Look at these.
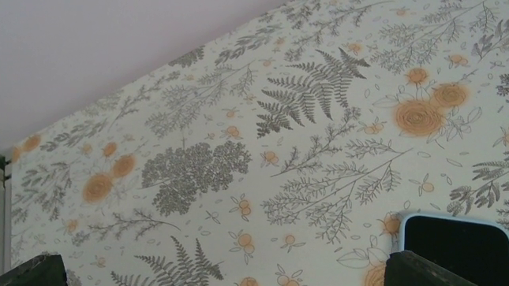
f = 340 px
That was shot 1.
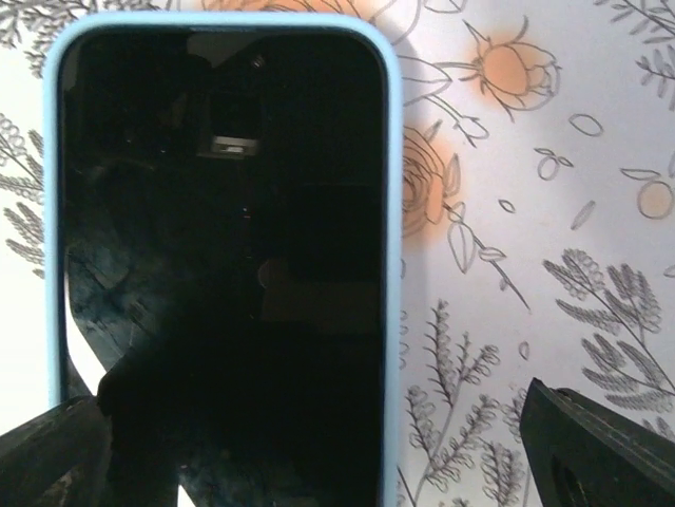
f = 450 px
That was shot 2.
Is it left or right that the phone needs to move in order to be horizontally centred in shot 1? left
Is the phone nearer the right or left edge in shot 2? left
